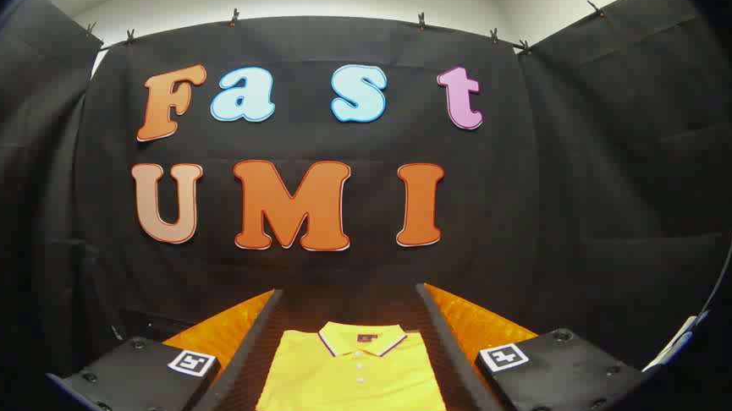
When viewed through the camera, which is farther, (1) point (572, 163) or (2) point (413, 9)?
(2) point (413, 9)

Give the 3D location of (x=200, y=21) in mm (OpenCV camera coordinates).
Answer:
(-812, -1007, 833)

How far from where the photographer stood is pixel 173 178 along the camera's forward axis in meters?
0.744

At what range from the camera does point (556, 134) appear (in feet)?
3.096

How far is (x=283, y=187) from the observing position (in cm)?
82.1

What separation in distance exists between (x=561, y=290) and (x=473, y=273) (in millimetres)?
469

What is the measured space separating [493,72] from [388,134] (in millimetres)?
654

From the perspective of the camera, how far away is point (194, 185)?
760 mm

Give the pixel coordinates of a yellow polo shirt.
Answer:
(351, 381)

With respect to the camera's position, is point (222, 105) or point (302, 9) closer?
point (222, 105)

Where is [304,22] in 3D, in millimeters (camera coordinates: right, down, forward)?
(-236, -816, 814)

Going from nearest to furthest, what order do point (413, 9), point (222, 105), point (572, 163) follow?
point (222, 105), point (572, 163), point (413, 9)

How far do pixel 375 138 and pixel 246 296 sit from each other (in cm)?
76.0

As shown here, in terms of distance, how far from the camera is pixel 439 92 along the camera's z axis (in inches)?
36.54

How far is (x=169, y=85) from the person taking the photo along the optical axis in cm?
71.6

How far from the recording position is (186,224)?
76.3 centimetres

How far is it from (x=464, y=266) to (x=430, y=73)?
0.865m

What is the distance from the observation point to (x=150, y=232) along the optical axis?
73.4 centimetres
